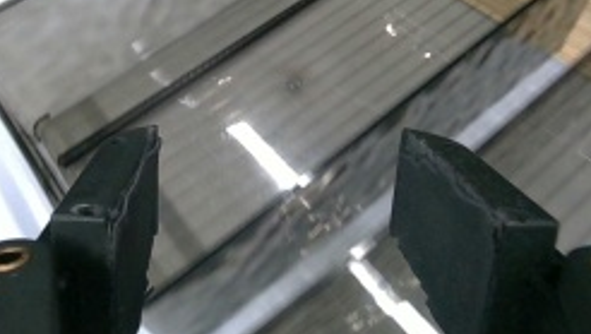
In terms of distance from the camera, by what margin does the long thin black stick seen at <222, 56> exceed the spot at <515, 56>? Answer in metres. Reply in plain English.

Along the optical axis, the long thin black stick seen at <222, 56> is offset behind the spot at <515, 56> by 0.052 m.

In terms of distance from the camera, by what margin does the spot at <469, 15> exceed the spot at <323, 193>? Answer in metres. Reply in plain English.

Along the optical axis, the spot at <469, 15> is offset behind the spot at <323, 193> by 0.118 m.

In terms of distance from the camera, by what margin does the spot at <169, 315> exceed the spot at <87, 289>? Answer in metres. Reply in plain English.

Along the optical axis, the spot at <169, 315> is offset behind the spot at <87, 289> by 0.106 m.

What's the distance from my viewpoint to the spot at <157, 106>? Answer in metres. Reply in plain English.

The depth of the spot at <157, 106> is 0.282 m.

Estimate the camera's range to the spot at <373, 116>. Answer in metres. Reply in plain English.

The spot at <373, 116> appears at a camera distance of 0.274 m.

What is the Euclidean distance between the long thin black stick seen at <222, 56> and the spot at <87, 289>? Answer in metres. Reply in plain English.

The Euclidean distance from the long thin black stick seen at <222, 56> to the spot at <87, 289> measures 0.244 m.

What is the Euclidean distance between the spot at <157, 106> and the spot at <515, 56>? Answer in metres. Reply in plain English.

Measured in 3D, the distance from the spot at <157, 106> to the spot at <515, 56> is 0.179 m.

